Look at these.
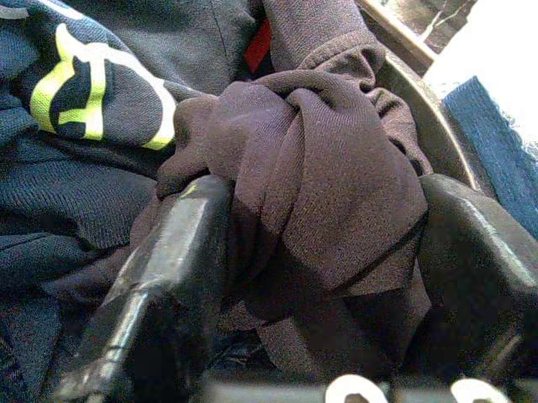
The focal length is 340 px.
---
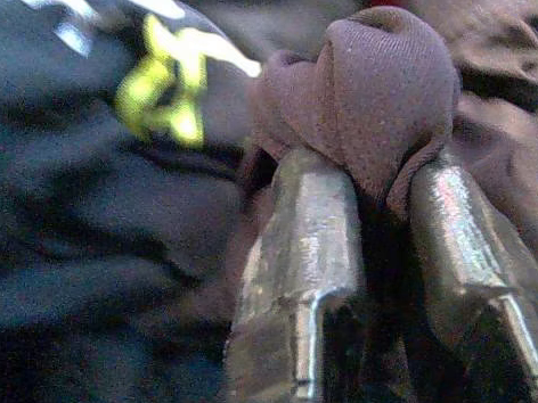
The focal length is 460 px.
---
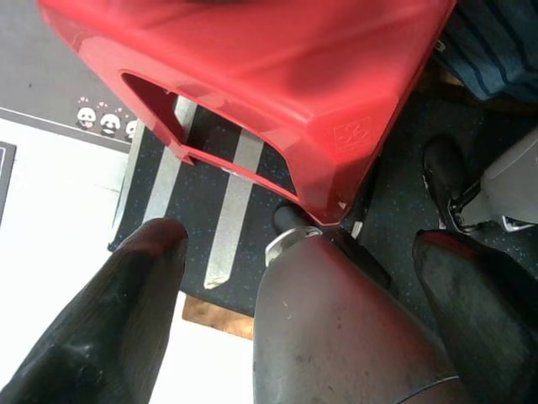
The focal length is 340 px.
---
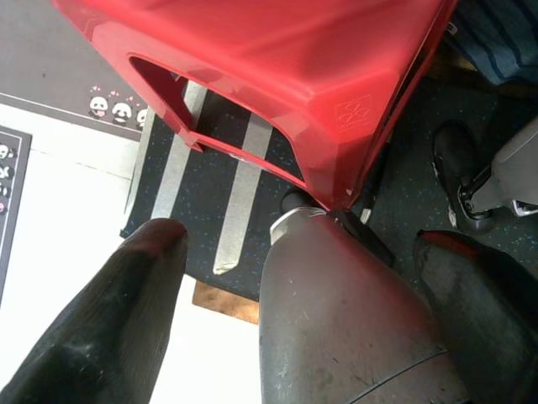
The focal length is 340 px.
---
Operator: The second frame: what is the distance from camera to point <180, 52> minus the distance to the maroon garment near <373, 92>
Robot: approx. 0.088 m
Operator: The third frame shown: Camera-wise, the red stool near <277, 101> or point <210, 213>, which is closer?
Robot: the red stool near <277, 101>
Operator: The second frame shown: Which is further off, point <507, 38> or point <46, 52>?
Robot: point <507, 38>
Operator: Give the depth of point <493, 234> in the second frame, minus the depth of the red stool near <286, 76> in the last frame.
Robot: -0.127 m
